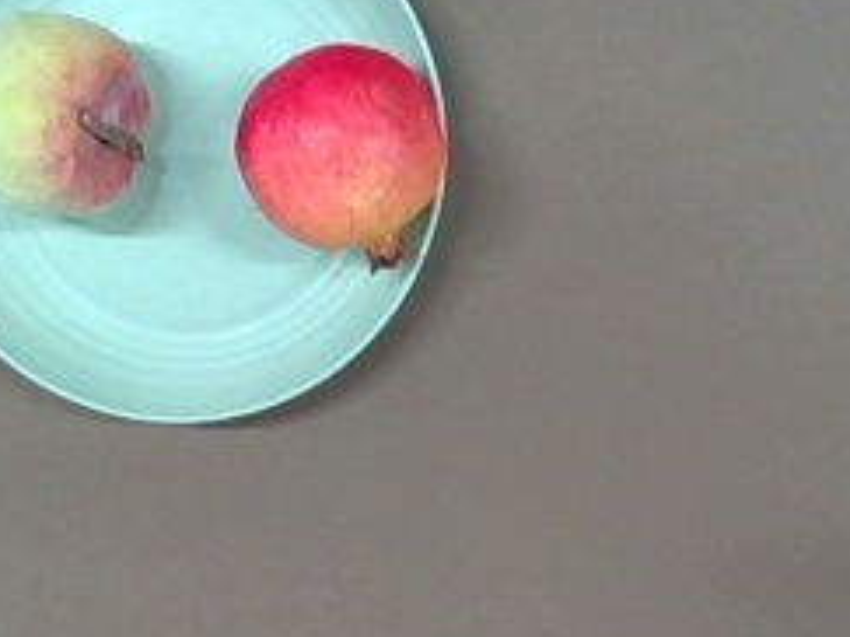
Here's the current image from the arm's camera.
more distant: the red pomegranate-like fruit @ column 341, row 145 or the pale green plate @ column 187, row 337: pale green plate
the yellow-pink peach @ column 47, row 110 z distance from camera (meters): 0.512
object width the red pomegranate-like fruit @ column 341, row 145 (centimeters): 7.9
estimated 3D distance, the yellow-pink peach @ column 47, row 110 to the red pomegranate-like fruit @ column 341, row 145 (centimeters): 11.3
